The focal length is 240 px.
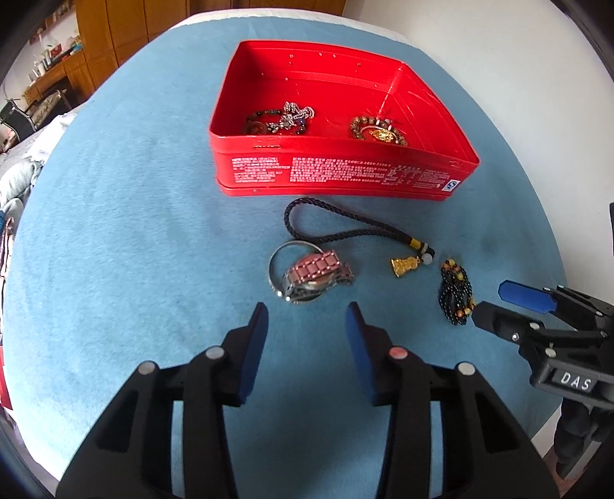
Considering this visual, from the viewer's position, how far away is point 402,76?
26.4 centimetres

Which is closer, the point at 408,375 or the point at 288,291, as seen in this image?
the point at 408,375

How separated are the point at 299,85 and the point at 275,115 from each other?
0.094m

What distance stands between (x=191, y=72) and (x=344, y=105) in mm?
262

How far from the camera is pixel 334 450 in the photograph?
0.126 meters

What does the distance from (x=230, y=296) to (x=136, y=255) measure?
0.091m

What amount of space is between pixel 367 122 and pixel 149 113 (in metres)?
0.290

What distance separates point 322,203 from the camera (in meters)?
0.187

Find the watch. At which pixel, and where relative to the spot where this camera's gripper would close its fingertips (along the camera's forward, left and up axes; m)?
(311, 276), offset (0.028, -0.003, 0.019)

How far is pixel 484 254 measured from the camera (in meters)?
0.217

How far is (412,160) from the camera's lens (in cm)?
16.8

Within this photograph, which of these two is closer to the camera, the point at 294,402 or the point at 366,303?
the point at 294,402

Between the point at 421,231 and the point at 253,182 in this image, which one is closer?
the point at 253,182

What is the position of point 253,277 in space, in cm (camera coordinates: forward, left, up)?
(16.8, 4.0, -1.7)

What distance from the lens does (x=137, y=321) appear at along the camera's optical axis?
0.455ft

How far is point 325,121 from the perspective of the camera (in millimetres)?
249

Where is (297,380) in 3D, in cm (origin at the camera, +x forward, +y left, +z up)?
(14.5, 0.7, -8.7)

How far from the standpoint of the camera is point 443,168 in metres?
0.178
